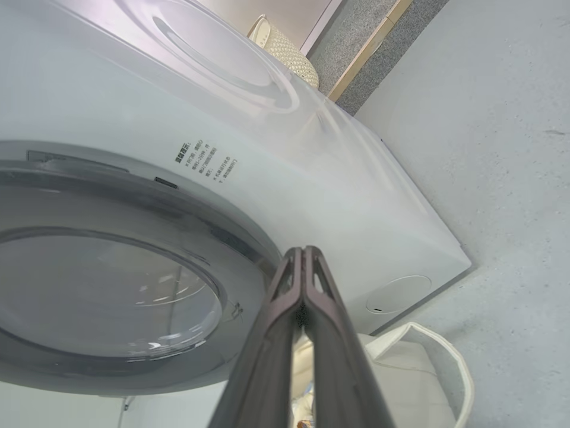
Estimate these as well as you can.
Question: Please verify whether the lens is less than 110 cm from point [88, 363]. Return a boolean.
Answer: True

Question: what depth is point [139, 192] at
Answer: 25.2 cm

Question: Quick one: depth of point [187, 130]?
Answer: 23.7 cm

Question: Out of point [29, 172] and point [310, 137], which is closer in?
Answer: Point [29, 172]

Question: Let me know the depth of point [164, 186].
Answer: 26.4 cm

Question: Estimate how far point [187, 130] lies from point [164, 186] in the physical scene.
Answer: 5.8 cm

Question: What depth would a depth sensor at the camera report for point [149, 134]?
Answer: 23.5 cm

